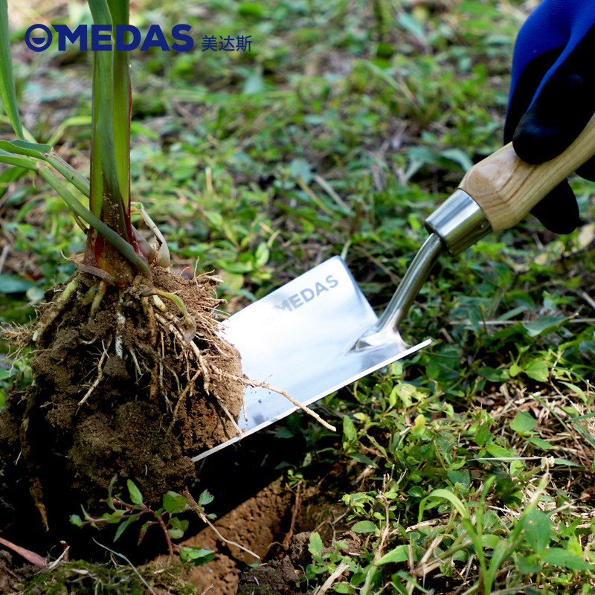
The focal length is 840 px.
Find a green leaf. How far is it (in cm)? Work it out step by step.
Location: (94, 221)
Edge pixels: (0, 149), (150, 273)
Apparent size = √((150 - 0)² + (273 - 149)²) = 195 px
Actual size ≈ 9.5 cm
Distance = focal length · actual size / apparent size = 840 · 9.5 / 195 = 40.9 cm
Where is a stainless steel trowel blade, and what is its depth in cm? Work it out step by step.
Location: (303, 343)
Edge pixels: (194, 457), (364, 297)
Apparent size = √((364 - 194)² + (457 - 297)²) = 233 px
Actual size ≈ 13.3 cm
Distance = focal length · actual size / apparent size = 840 · 13.3 / 233 = 47.9 cm
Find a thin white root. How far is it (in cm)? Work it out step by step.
Location: (280, 392)
Edge pixels: (216, 368), (335, 428)
Apparent size = √((335 - 216)² + (428 - 368)²) = 133 px
Actual size ≈ 6.8 cm
Distance = focal length · actual size / apparent size = 840 · 6.8 / 133 = 42.9 cm
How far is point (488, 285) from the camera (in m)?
0.548
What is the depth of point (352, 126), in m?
0.718
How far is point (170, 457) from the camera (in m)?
0.415
